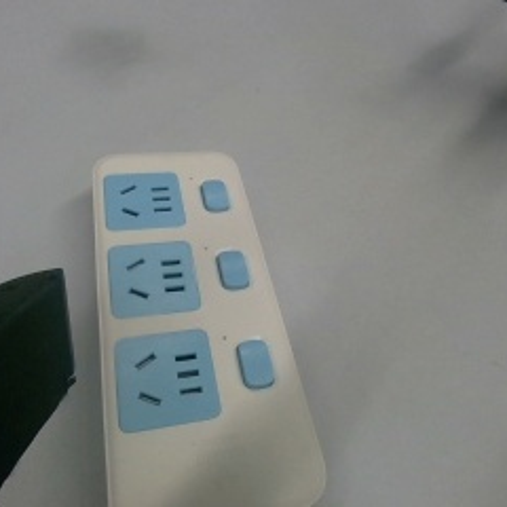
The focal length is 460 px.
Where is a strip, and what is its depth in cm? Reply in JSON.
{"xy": [195, 326], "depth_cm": 17.7}
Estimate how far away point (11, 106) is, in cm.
27.4
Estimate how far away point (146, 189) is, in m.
0.21
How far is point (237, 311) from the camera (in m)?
0.18
